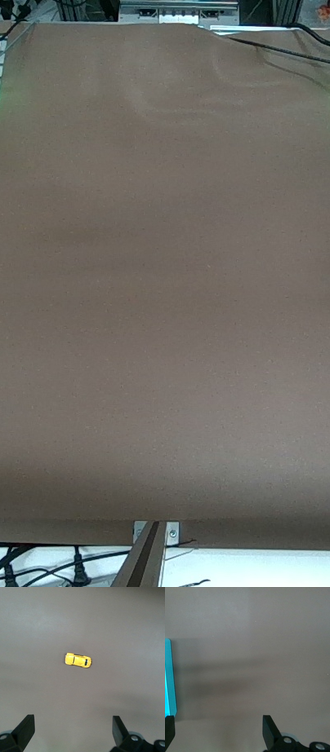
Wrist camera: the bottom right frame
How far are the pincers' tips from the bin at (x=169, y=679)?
roughly 399 millimetres
